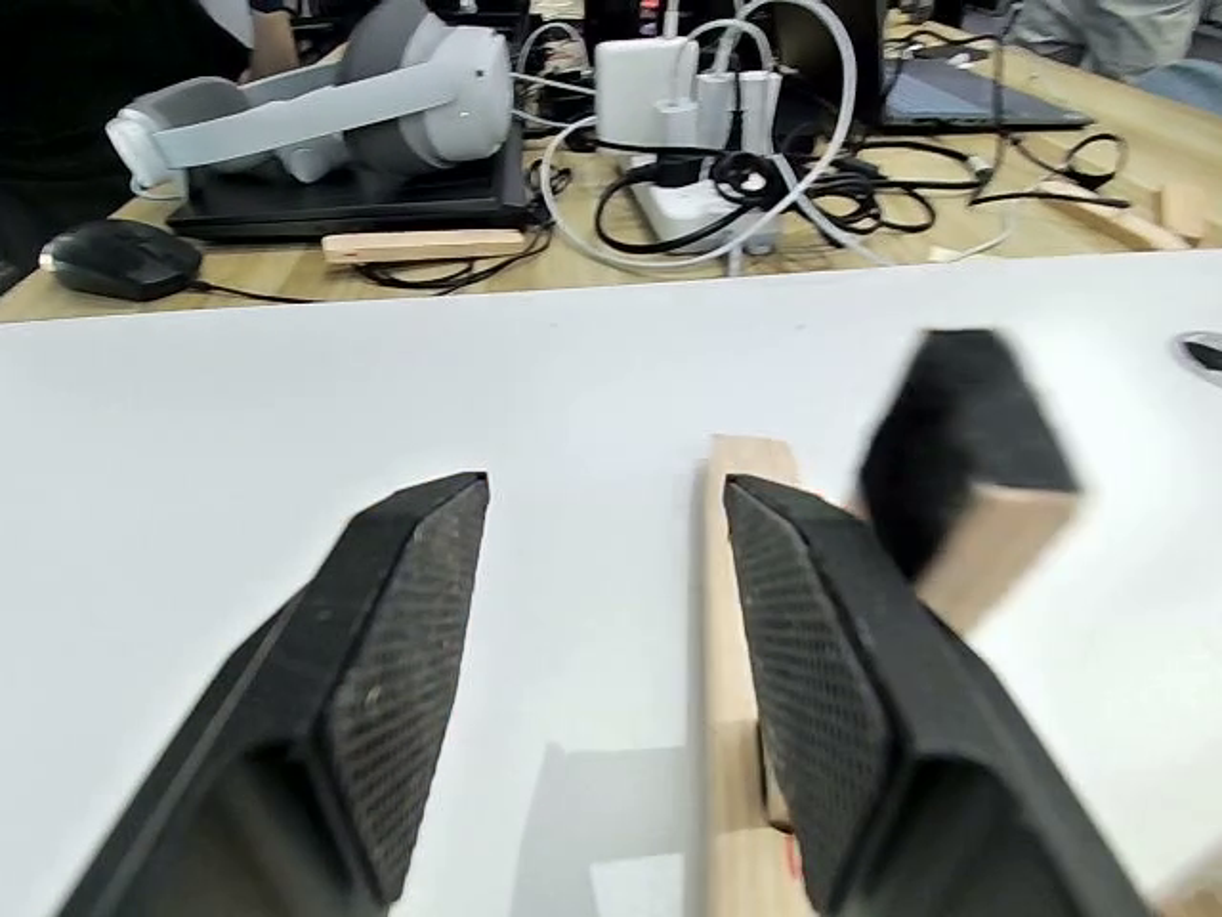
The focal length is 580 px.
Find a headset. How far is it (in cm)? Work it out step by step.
Location: (413, 104)
Endpoints: (127, 163), (508, 59)
Size in pixels = √((508 - 127)² + (163 - 59)²) = 395 px
Real size ≈ 29.4 cm
Depth = focal length × real size / size in pixels = 580 × 29.4 / 395 = 43.2 cm
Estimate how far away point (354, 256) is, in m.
0.426
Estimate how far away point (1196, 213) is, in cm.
48.9
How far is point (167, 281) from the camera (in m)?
0.397
